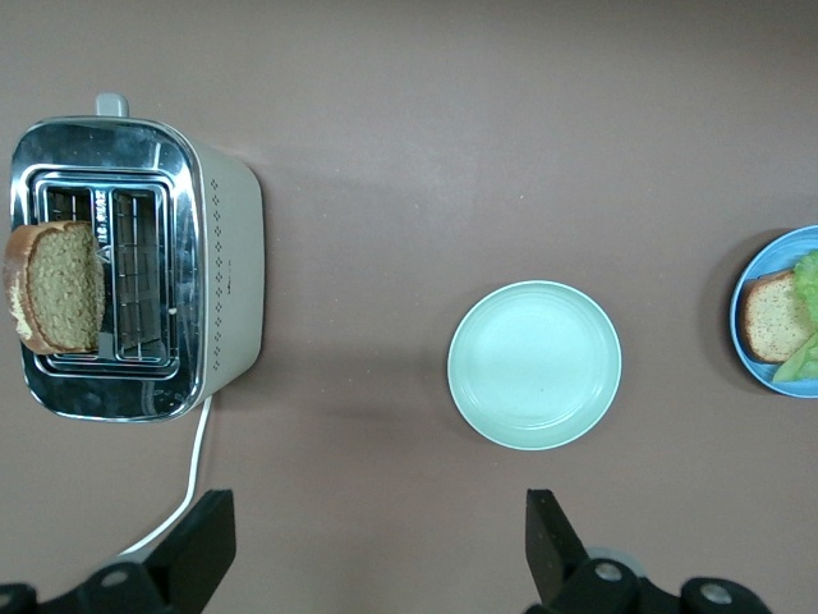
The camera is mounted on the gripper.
Prompt: compared to the toaster at (171, 207), is the plate at (534, 354) farther from or closer to the camera?
(a) farther
(b) closer
Response: (a) farther

Prompt: How does the plate at (534, 354) compare with the bread slice at (53, 269) in distance from the camera? Select farther or closer.
(a) farther
(b) closer
Response: (a) farther

Prompt: Is the toaster at (171, 207) located up or down from the plate at (534, 354), as seen in the picture?
(a) down
(b) up
Response: (b) up

Prompt: Compared with the plate at (534, 354), is the bread slice at (53, 269) further right or left in the photo?
(a) right
(b) left
Response: (b) left

Prompt: which way must the toaster at (171, 207) travel sideways to end up centred in the photo?
(a) left
(b) right
Response: (b) right

